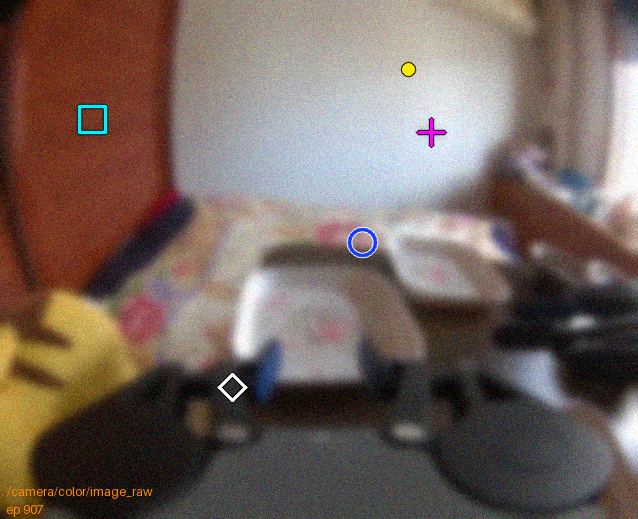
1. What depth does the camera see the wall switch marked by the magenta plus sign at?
roughly 1.86m
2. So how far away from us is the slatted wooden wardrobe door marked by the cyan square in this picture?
roughly 0.50m
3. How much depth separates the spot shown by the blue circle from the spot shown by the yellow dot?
roughly 0.54m
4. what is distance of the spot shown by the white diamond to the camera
roughly 0.08m
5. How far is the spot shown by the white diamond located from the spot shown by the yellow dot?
roughly 2.22m
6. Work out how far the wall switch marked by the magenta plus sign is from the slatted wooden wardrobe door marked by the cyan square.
roughly 2.04m
